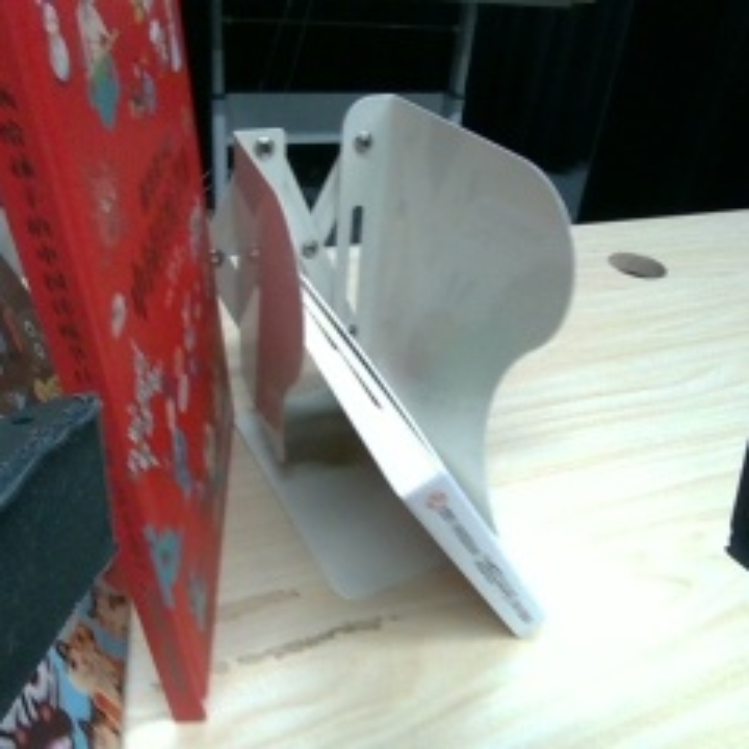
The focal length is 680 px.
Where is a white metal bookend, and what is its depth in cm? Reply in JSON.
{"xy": [404, 282], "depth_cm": 33.7}
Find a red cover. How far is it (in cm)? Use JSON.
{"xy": [70, 63], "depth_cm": 13.8}
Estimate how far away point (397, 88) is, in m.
2.291
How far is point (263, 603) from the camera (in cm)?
28.5
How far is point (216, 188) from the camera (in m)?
2.053
